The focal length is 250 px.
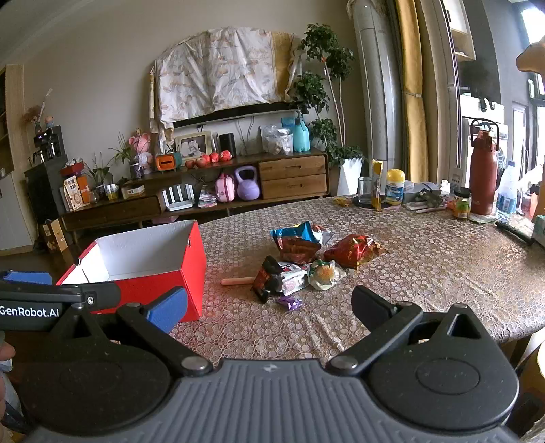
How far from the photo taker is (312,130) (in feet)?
6.376

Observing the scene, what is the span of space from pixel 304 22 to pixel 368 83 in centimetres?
77.5

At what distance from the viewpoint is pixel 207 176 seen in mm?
2071

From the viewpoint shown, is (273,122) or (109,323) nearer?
(109,323)

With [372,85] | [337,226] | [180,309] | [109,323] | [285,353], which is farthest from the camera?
[372,85]

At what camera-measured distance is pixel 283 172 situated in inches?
74.31

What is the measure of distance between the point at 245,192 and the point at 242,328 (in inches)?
64.28

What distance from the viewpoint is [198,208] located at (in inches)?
78.49

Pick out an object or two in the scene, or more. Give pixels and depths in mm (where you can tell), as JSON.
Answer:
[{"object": "blue bag", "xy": [295, 233]}, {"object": "small jar", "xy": [462, 203], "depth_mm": 589}, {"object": "glass", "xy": [364, 191]}, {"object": "small purple candy", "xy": [290, 302], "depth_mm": 415}, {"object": "black-red packet", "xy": [267, 279], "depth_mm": 436}, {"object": "yellow-capped jar", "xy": [395, 187], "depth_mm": 731}]

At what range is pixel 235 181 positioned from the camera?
6.513 feet

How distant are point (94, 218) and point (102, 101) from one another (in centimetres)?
114.0

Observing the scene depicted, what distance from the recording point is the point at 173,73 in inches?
69.25

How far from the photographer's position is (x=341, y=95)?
1806 millimetres

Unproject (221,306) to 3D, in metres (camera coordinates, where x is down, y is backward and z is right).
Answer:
(0.144, -0.444, -0.087)

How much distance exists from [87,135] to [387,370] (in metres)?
2.838

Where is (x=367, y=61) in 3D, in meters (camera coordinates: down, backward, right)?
(-1.275, -1.546, 0.748)

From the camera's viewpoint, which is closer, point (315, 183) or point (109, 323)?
point (109, 323)

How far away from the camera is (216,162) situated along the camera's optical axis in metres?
1.972
